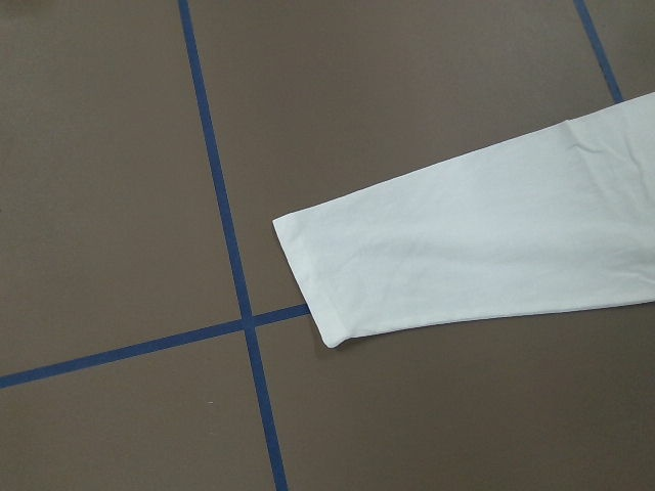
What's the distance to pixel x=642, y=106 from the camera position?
About 18.3 inches
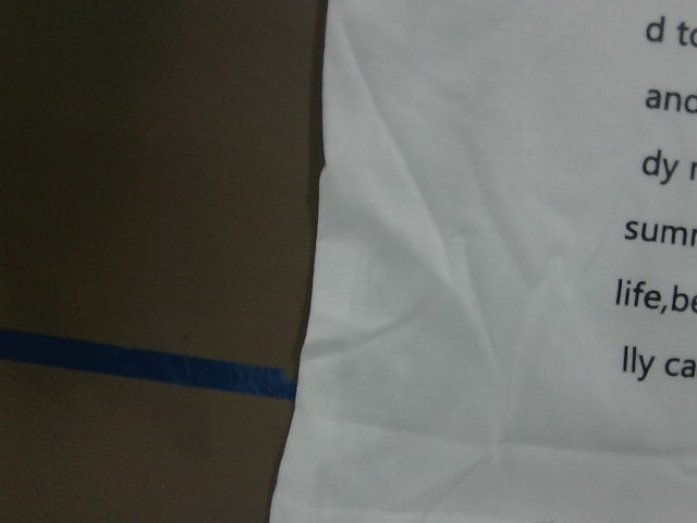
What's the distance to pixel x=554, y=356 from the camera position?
About 6.7 inches
